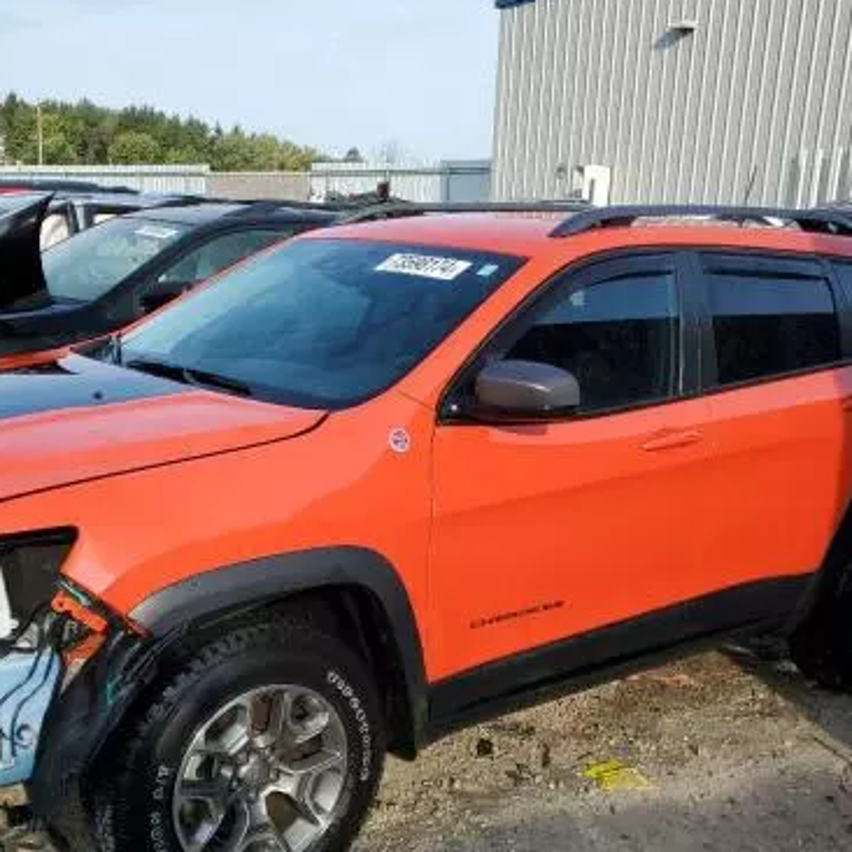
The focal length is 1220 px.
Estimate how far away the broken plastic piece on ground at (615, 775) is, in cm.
407.8
